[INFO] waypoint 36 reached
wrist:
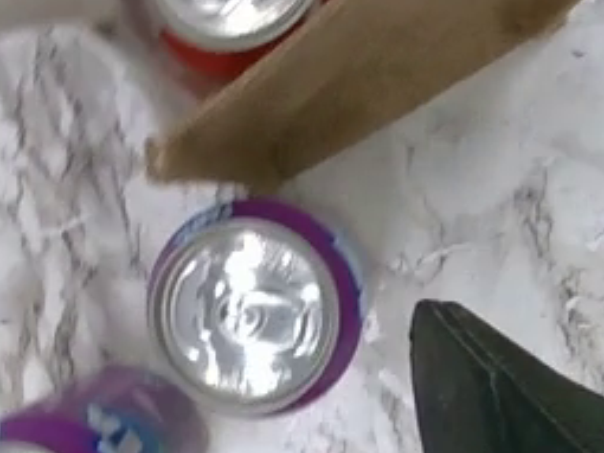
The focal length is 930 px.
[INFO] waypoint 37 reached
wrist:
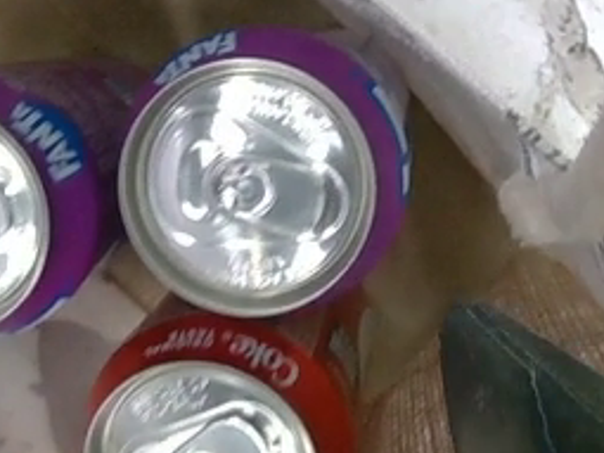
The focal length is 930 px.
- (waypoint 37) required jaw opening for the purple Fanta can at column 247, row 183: 0.062 m
